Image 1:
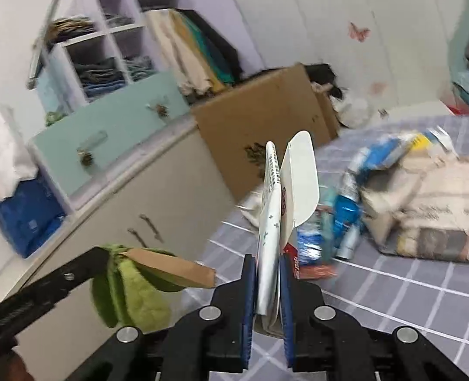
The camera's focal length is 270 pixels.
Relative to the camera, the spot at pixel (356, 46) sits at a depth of 1.26 m.
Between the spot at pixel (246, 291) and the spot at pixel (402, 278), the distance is 0.17 m.
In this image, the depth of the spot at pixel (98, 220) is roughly 0.76 m.
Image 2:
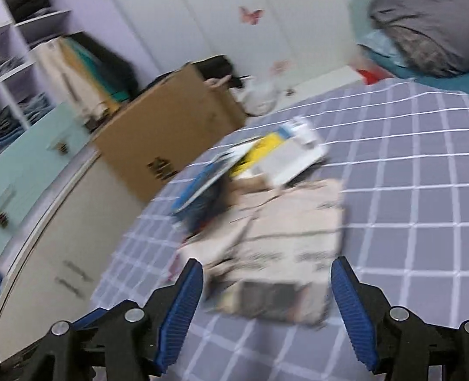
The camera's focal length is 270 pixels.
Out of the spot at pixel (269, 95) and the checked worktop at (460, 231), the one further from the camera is the spot at pixel (269, 95).
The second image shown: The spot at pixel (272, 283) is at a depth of 0.17 m.
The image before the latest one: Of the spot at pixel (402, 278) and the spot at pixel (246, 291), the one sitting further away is the spot at pixel (402, 278).
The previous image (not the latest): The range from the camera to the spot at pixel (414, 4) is 0.94 m.
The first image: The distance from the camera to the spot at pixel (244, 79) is 1.48 m.
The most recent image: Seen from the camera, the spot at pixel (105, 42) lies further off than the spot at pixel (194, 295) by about 1.17 m.
